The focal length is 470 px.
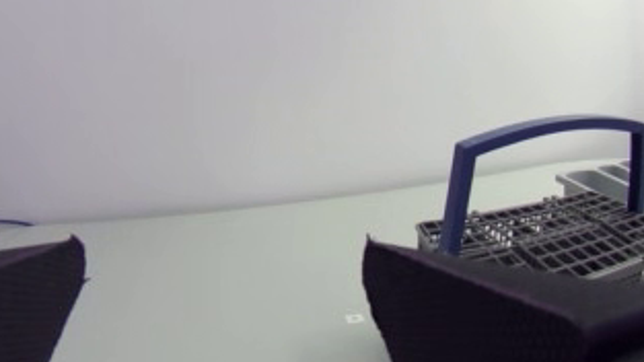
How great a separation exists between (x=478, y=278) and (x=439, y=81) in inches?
32.86

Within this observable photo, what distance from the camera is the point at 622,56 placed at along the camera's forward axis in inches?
38.37

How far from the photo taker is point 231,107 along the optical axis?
770mm

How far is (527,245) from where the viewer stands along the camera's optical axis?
0.340m

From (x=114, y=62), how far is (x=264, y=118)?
0.274m

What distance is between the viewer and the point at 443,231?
0.337 meters

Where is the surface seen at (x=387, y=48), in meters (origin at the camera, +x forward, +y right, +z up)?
(0.810, 0.123, 0.234)

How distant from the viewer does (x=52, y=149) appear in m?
0.711

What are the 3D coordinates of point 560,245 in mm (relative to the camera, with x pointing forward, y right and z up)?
(334, 191, -54)

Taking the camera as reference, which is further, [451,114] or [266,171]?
[451,114]

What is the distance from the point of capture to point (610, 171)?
726 millimetres

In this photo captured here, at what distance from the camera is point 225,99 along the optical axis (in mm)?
764

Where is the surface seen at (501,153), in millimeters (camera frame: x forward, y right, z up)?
(939, 382, 50)

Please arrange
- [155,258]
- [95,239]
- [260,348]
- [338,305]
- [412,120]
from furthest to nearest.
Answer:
[412,120]
[95,239]
[155,258]
[338,305]
[260,348]

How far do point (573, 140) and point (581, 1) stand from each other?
12.56 inches

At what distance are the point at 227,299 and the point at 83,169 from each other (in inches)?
15.83

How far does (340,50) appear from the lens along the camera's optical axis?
2.589 feet

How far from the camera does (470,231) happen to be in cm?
38.0

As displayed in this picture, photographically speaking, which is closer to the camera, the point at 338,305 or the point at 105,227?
the point at 338,305

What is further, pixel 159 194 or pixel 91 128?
pixel 159 194

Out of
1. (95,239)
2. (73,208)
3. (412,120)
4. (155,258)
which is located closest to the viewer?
(155,258)

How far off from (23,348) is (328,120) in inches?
30.16

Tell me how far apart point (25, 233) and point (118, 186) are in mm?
192
